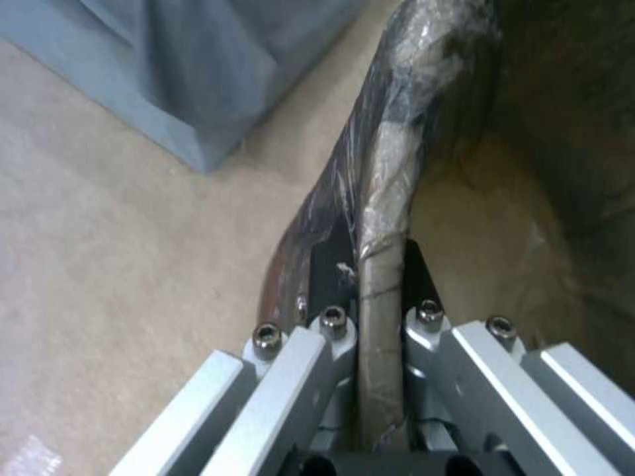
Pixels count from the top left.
From the camera's point of view, is pixel (546,297) or pixel (225,204) farther away? pixel (225,204)
Depth estimate for pixel (323,146), please. Report lengths in inches. Leave out the unit. 22.9
So how far away from us is pixel (311,344) in this picture? Report lengths in inches. Leave out the unit. 3.2
Depth reading at pixel (227,369)? Report lengths in inches. Leave out the unit. 3.0
Determine the distance from pixel (169,157) to pixel (311,344). Report lengths in inches. Leave out the unit. 22.7
How far is pixel (52,434) from where the picture was taken? Report lengths in inches. Leave out the unit. 14.5
